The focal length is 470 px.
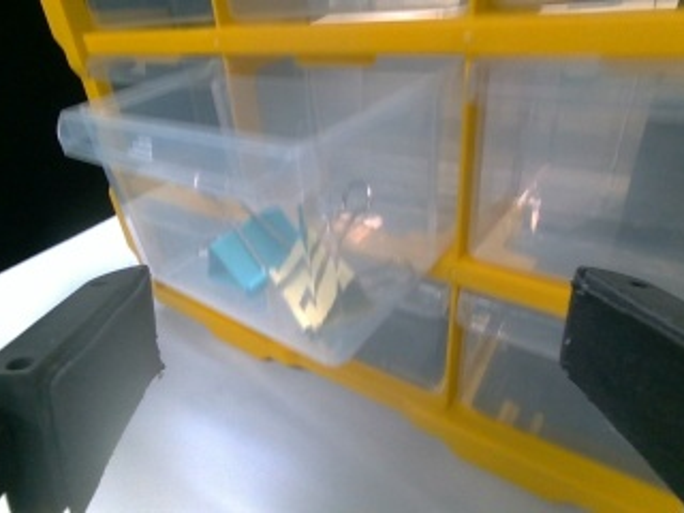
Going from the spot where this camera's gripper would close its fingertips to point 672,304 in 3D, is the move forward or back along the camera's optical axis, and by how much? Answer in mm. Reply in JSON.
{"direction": "back", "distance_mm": 34}

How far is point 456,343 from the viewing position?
0.230 meters

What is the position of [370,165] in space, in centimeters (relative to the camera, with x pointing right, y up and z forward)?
(0.8, 2.6, 13.5)

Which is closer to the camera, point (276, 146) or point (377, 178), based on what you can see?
point (276, 146)

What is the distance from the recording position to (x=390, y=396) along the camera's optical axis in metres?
0.270

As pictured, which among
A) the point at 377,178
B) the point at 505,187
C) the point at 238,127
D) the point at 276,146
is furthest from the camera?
the point at 238,127

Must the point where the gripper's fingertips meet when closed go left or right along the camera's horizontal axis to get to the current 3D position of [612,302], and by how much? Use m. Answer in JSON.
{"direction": "right", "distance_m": 0.044}

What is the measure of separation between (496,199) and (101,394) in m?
0.157

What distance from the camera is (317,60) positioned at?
7.80 inches

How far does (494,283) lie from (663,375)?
0.401 ft

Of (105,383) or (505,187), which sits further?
(505,187)

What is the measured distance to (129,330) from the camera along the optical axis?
81mm

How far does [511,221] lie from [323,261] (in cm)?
8.6

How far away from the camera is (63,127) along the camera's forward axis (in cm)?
16.7

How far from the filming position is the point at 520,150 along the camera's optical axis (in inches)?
6.69

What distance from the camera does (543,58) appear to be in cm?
14.8

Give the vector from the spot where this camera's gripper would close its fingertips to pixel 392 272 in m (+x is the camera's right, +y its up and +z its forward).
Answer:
(0.016, 0.001, 0.058)

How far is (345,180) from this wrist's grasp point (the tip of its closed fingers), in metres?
0.031

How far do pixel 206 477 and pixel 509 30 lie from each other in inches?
10.06

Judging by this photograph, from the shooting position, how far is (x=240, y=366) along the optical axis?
325 millimetres

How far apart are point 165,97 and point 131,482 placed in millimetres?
209

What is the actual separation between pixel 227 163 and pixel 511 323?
0.138 m

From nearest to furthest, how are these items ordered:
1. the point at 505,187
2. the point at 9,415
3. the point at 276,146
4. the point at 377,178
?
1. the point at 9,415
2. the point at 276,146
3. the point at 377,178
4. the point at 505,187

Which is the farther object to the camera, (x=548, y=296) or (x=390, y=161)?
(x=548, y=296)

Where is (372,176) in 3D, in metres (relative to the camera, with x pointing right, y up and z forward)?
(0.009, 0.024, 0.140)

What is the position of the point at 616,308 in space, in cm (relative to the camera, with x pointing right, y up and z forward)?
(4.7, -0.9, 8.2)

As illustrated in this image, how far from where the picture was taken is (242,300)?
6.95 inches
